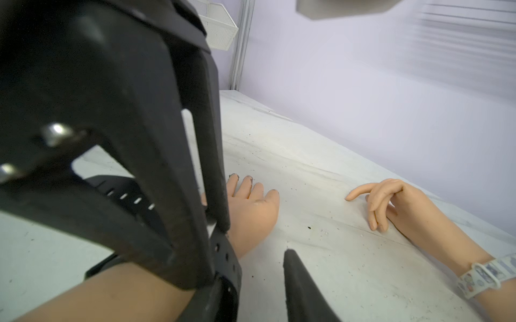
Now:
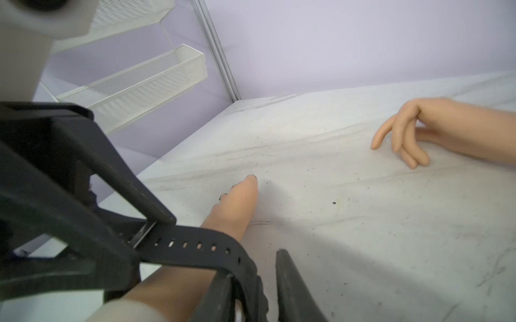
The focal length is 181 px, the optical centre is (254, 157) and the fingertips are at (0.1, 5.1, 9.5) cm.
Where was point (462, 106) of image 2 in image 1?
[431, 203]
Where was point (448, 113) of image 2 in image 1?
[420, 203]
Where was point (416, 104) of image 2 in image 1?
[401, 184]
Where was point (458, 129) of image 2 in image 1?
[422, 217]
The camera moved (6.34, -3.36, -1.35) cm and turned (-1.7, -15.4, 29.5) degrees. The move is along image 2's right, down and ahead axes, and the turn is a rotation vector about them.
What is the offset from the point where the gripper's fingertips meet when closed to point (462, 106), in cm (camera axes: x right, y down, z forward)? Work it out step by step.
In image 1: (431, 203)
Lens distortion: small
With the camera's turn undone = (431, 203) rotated by (1.7, 15.4, -29.5) degrees = (562, 67)
Parallax in x = 562 - 462 = 100 px
Pixels from centre = 562 - 254 = 308 px
Depth = (focal length × move right - pixels from centre × move ahead) / parallax = (181 × 6.34 - 308 × (-1.35)) / 100 = (1147.54 - (-415.8)) / 100 = 1563.34 / 100 = 15.6 cm
Right of the camera ≈ 18.0 cm
Down from the camera ≈ -4.2 cm
From the fingertips = (right, down, depth) - fingertips = (18.0, -4.2, 15.6) - (0.1, 5.1, 9.5) = (17.9, -9.3, 6.1) cm
Between the fingers? no
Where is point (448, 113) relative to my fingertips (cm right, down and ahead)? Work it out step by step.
In image 1: (420, 203)
Lens distortion: small
With the camera's turn undone = (420, 203) rotated by (1.7, 15.4, -29.5) degrees = (542, 77)
Parallax in x = 542 - 448 = 94 px
Pixels from centre = 542 - 254 = 288 px
Depth = (focal length × move right - pixels from centre × move ahead) / parallax = (181 × 6.34 - 288 × (-1.35)) / 94 = (1147.54 - (-388.8)) / 94 = 1536.34 / 94 = 16.3 cm
Right of the camera ≈ 17.5 cm
Down from the camera ≈ -3.7 cm
From the fingertips = (right, down, depth) - fingertips = (17.5, -3.7, 16.3) - (0.1, 5.1, 9.5) = (17.4, -8.8, 6.8) cm
Between the fingers? no
